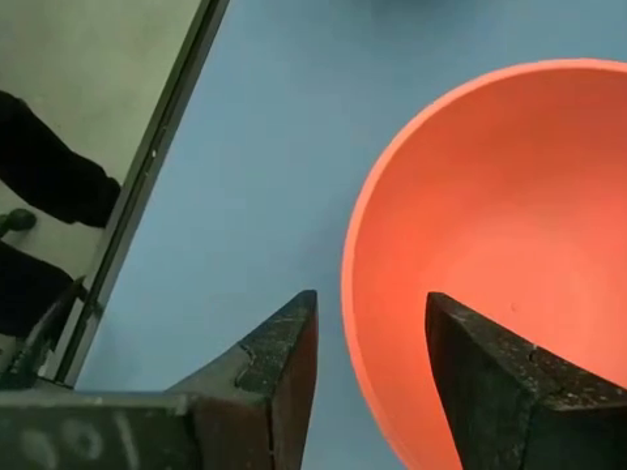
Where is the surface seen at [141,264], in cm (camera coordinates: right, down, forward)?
(-9.6, 1.6, 24.0)

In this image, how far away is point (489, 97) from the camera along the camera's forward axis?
0.138 metres

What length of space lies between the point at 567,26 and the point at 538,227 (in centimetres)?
14.6

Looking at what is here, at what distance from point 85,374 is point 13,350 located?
3.7 centimetres

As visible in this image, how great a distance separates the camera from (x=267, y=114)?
260mm

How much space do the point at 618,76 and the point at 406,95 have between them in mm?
131

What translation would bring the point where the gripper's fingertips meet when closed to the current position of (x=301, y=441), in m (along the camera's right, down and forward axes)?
(-0.017, 0.021, -0.027)

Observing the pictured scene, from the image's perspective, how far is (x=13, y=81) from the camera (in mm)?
1327

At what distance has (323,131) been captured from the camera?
25.1cm

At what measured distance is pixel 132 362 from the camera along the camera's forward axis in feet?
0.729

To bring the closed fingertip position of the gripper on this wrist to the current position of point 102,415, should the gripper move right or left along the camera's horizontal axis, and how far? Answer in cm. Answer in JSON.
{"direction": "left", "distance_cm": 3.2}

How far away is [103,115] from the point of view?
4.046ft

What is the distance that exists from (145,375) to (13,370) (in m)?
0.056

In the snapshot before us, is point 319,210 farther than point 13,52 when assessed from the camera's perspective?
No

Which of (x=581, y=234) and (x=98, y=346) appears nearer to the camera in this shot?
(x=581, y=234)

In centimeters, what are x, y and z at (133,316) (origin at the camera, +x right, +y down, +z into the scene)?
(-9.6, 4.4, 23.0)

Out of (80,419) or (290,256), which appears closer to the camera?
(80,419)

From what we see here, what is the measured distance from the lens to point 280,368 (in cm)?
6.6

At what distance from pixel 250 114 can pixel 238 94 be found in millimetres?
17

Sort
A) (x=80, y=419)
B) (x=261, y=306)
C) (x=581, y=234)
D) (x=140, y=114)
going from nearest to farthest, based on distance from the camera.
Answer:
(x=80, y=419) < (x=581, y=234) < (x=261, y=306) < (x=140, y=114)

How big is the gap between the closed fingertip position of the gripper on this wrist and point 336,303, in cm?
11.0

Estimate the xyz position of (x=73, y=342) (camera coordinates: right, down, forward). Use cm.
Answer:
(-12.6, 5.7, 22.6)

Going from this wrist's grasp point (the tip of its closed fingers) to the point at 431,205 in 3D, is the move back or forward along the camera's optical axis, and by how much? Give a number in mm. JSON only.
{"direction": "forward", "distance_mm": 64}

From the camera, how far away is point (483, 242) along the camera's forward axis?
0.648 feet

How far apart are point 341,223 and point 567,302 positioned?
0.379ft

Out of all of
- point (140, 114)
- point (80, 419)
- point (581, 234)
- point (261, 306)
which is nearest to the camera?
point (80, 419)

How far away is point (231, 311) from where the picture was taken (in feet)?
0.733
